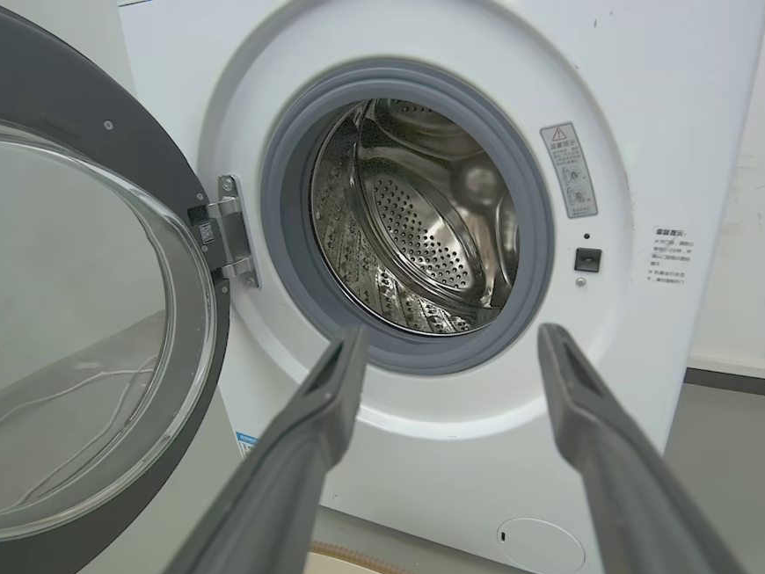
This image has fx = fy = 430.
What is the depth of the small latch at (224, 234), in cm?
48.4
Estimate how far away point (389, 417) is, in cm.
57.1
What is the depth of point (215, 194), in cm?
52.1
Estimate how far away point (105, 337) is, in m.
0.447
